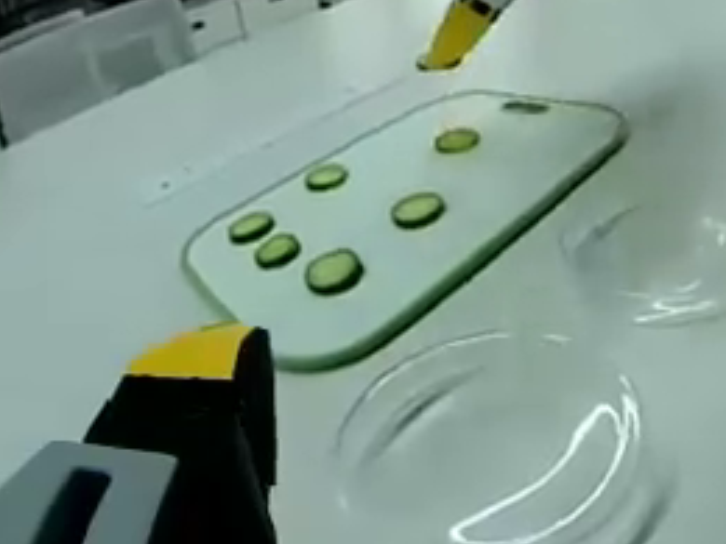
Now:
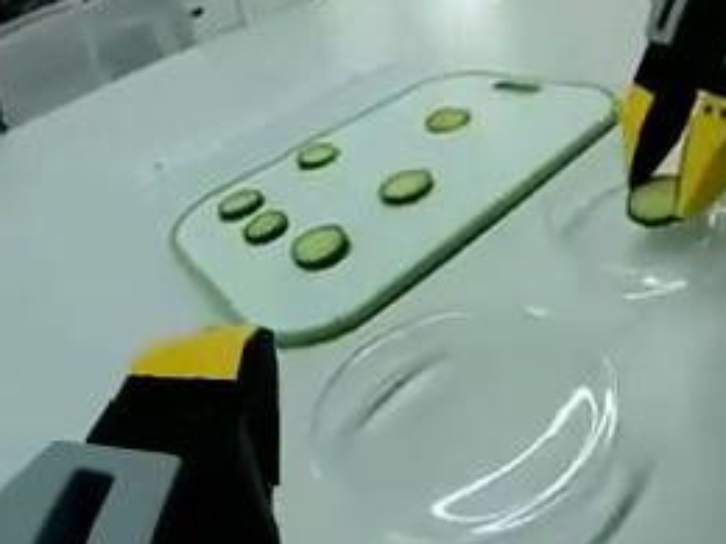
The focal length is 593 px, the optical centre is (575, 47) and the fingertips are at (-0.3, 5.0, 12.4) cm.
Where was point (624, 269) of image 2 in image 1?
[638, 292]
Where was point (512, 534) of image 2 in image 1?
out of view
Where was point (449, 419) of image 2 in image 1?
[469, 444]
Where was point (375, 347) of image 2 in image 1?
[394, 373]
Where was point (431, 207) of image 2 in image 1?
[443, 231]
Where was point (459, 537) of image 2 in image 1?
out of view
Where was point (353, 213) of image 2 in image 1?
[365, 236]
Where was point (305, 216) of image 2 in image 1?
[317, 239]
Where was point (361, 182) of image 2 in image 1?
[372, 205]
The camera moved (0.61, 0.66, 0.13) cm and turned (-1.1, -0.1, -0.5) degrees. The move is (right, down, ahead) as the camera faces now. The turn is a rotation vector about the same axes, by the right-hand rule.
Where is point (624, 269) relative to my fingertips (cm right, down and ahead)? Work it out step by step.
In image 1: (638, 292)
Lens distortion: too large to triangulate
Depth ≈ 25.0 cm
Right of the camera ≈ 2.2 cm
Down from the camera ≈ 9.9 cm
Offset = (right, down, depth) − fingertips = (2.2, 9.9, 25.0) − (-0.3, 5.0, 12.4) = (2.5, 4.9, 12.6) cm
Would the fingertips close on that exact spot? no
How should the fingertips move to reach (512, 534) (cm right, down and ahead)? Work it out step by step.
In image 1: out of view, so can't triangulate
Depth ≈ 13.1 cm
Right of the camera ≈ -1.9 cm
Down from the camera ≈ 14.5 cm
Offset = (right, down, depth) − fingertips = (-1.9, 14.5, 13.1) − (-0.3, 5.0, 12.4) = (-1.6, 9.5, 0.7) cm
Would the fingertips close on that exact spot? no
